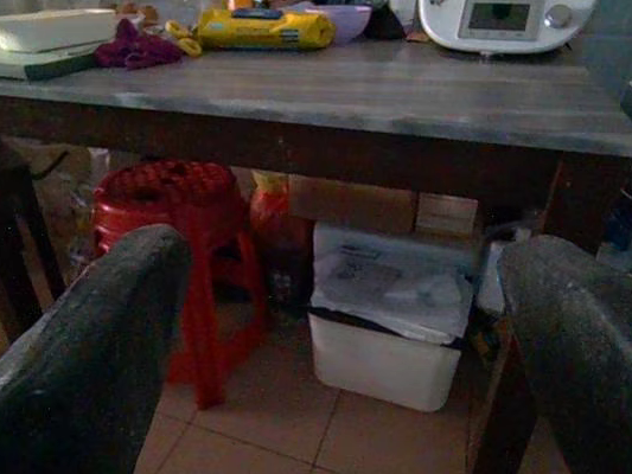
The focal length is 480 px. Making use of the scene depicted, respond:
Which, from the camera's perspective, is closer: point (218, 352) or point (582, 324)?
point (582, 324)

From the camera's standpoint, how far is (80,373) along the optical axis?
0.06 meters

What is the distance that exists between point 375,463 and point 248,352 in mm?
359

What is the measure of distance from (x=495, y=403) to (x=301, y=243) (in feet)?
2.15

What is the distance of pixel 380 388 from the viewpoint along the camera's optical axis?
105.0cm

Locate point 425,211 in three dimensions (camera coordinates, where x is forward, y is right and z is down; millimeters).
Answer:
(1108, 248, -59)

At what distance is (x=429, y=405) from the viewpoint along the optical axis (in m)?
1.03

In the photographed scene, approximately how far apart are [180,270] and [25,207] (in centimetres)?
128.4

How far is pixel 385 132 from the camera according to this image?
517 mm

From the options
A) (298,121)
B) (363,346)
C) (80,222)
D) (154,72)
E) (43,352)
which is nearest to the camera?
(43,352)

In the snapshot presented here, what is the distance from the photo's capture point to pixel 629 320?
69 mm

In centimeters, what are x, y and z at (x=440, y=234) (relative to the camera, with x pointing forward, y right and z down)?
(111.6, 28.5, -0.8)

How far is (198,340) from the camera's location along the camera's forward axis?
3.173ft

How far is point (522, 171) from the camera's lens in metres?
0.51

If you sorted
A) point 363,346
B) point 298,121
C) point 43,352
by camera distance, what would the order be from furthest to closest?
point 363,346 → point 298,121 → point 43,352

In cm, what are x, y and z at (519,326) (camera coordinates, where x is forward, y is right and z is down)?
(9.4, 3.9, 1.7)

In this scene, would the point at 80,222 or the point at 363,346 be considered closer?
the point at 363,346

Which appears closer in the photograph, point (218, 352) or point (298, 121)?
point (298, 121)

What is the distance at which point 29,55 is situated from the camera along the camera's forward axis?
730 millimetres

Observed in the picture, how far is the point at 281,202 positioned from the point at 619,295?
116.3 centimetres

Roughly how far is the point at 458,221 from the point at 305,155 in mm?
615

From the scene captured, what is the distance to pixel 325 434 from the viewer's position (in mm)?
1004

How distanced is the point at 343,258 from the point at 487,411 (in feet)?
1.49
